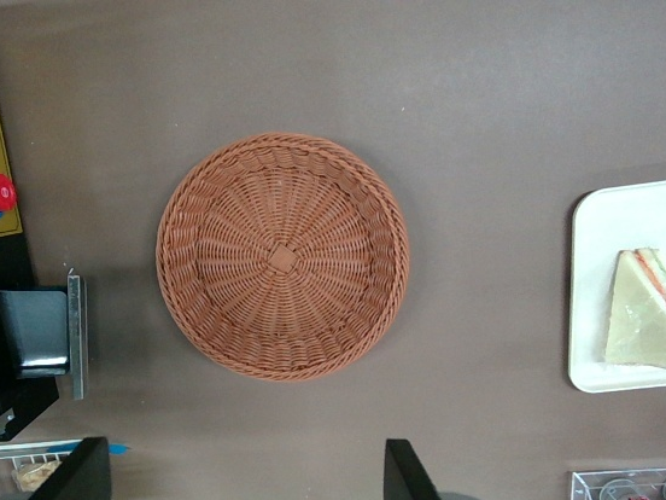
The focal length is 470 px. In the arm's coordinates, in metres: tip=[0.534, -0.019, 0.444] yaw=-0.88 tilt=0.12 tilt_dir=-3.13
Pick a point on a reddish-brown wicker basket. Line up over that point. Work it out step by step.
Reddish-brown wicker basket: pixel (284, 242)
Where the gripper would land: (298, 250)
Error right in the image ≈ -0.018 m
Error up in the image ≈ 0.011 m
Image right, in the arm's axes = (cos(yaw), sin(yaw)) = (cos(-0.88), sin(-0.88)) = (0.637, -0.771)
Image up, in the arm's axes = (-sin(yaw), cos(yaw)) = (0.771, 0.637)
Move = error right · image right + error up · image up = -0.018 · (0.637, -0.771) + 0.011 · (0.771, 0.637) = (-0.003, 0.021) m
Goal = tip + move = (0.534, -0.019) + (-0.003, 0.021) = (0.531, 0.002) m
Length of the move = √((-0.003)² + 0.021²) = 0.021 m
Lined up before the move (within 0.02 m)? 0.021 ≥ 0.02, so no
